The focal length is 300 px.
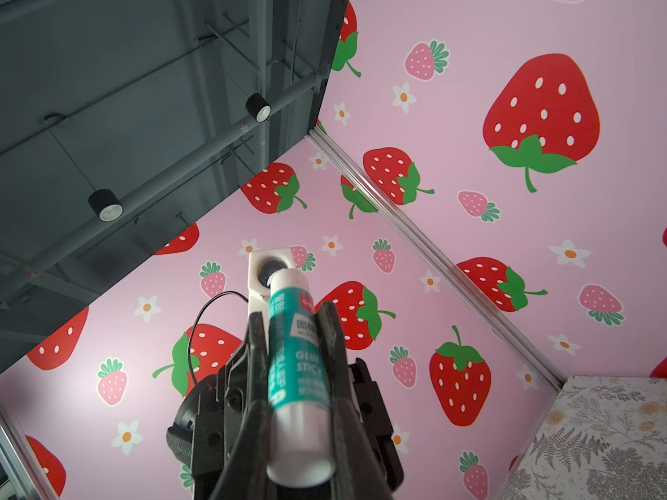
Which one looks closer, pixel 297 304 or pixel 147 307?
pixel 297 304

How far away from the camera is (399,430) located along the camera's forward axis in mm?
742

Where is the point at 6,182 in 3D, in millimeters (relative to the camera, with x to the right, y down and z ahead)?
(-2318, -449, 1873)

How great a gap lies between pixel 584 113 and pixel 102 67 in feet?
8.994

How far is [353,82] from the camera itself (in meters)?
0.755

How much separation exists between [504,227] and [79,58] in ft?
8.626

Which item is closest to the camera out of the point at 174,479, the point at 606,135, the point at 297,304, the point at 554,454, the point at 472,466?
the point at 297,304

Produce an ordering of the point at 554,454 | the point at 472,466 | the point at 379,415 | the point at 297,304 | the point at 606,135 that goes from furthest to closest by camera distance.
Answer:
the point at 472,466 → the point at 554,454 → the point at 606,135 → the point at 379,415 → the point at 297,304

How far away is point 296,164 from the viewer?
0.916 m

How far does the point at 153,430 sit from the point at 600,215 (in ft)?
3.093

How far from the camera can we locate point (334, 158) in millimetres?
931

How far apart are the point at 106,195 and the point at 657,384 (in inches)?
102.86

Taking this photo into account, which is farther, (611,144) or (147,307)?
(147,307)

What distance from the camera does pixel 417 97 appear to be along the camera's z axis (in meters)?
0.658

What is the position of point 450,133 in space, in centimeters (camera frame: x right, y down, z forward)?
(23.6, -22.6, 65.5)

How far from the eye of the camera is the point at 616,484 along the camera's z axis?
55.7cm

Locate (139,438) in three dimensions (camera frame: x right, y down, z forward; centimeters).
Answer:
(-42.4, 38.4, 61.3)

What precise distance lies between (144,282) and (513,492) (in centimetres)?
93.7

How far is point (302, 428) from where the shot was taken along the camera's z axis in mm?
83

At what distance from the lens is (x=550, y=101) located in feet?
1.656

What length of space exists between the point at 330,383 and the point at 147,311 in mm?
754

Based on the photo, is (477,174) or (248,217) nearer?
(477,174)

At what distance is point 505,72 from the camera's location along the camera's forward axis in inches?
20.54
